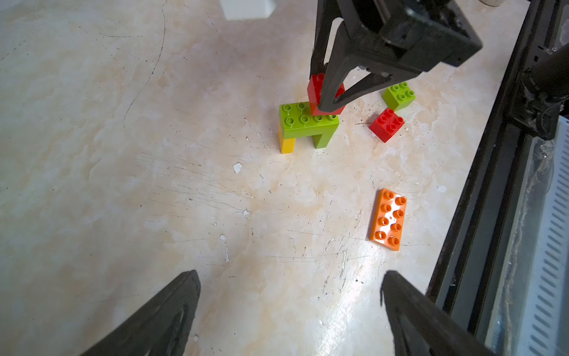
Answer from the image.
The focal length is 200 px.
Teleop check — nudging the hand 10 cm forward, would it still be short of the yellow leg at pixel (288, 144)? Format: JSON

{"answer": true}

